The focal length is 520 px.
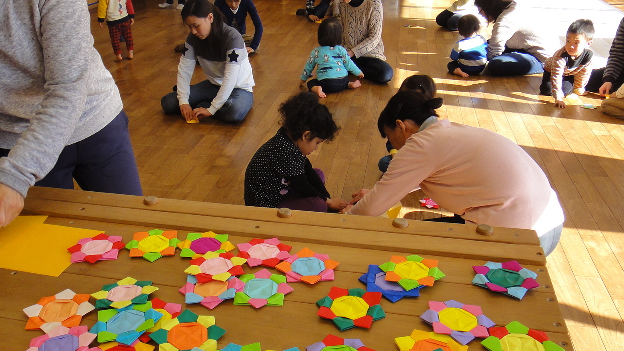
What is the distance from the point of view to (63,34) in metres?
1.08

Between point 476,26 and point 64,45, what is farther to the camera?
point 476,26

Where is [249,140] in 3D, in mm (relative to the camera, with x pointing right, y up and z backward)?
(-373, 210, -3129)

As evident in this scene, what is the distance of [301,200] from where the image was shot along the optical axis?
2143mm

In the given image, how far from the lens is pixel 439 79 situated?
13.9ft

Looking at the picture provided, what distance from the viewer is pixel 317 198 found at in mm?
2167

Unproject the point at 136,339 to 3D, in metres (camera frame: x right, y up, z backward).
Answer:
(-0.28, -0.26, -0.81)

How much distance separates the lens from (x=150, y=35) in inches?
228

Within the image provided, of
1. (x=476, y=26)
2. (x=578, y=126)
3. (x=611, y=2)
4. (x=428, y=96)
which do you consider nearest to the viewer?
(x=428, y=96)

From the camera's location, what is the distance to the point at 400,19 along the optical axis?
6.40 m

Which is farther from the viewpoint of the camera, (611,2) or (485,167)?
(611,2)

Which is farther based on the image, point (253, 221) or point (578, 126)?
point (578, 126)

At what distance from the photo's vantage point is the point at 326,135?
6.75 feet

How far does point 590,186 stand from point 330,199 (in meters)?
1.30

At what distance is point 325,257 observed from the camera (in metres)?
1.01

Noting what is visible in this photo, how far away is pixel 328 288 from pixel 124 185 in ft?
2.73

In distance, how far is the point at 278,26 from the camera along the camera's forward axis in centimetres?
622

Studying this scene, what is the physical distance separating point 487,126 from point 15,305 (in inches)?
115

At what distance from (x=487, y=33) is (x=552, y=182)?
3.44 m

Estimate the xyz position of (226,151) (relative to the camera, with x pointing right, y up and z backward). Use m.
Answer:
(-0.49, 0.14, -2.98)

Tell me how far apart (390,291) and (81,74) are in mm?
791

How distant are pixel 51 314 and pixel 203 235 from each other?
1.07ft

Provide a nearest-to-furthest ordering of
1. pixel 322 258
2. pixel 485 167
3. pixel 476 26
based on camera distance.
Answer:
1. pixel 322 258
2. pixel 485 167
3. pixel 476 26
